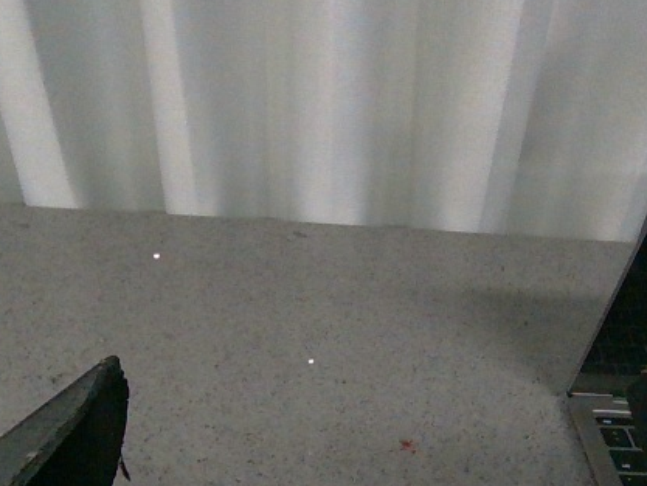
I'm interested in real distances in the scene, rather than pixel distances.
The spot at pixel (475,298) and the spot at pixel (188,165) sit about 12.1 inches from each other.
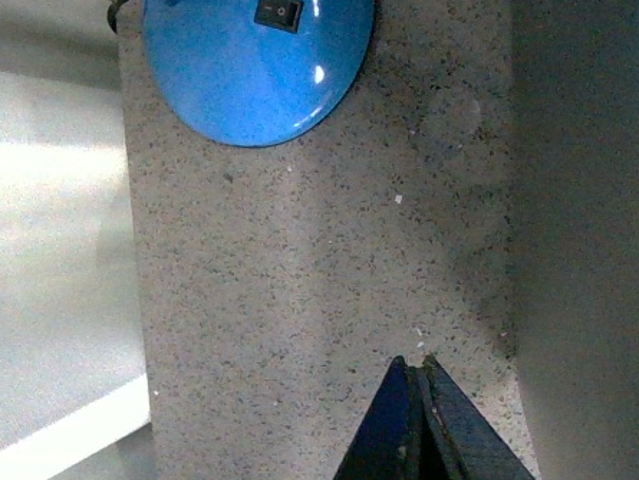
The spot at pixel (253,463) and the spot at pixel (297,16) sit about 9.9 inches from each other.
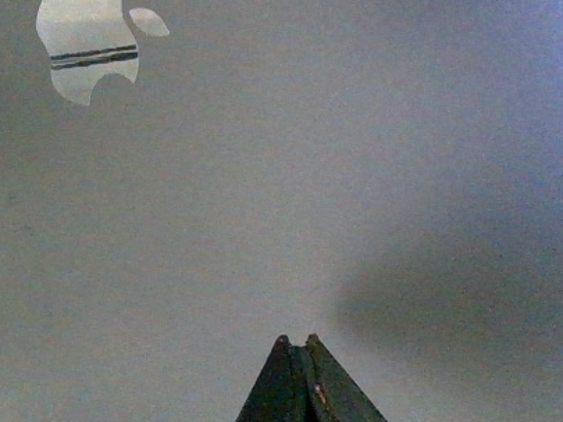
The spot at pixel (433,179) and the spot at pixel (138,111) sit about 2.8 inches from each other.
